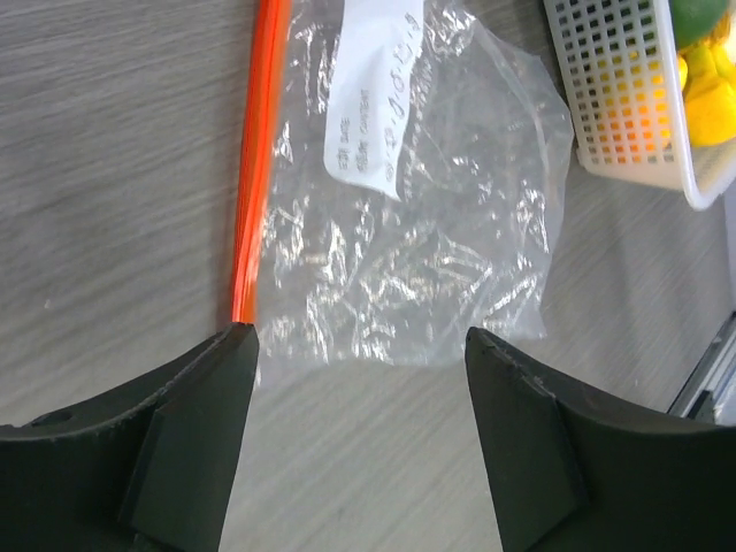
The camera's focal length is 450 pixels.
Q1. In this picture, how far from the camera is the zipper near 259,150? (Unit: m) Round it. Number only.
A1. 0.24

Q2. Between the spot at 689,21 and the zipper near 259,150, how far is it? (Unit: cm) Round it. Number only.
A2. 31

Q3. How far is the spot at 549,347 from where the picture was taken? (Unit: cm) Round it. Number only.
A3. 43

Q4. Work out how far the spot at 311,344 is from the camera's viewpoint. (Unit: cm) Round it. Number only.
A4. 27

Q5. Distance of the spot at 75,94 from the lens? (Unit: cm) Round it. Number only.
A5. 20

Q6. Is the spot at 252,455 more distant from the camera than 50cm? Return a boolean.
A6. false

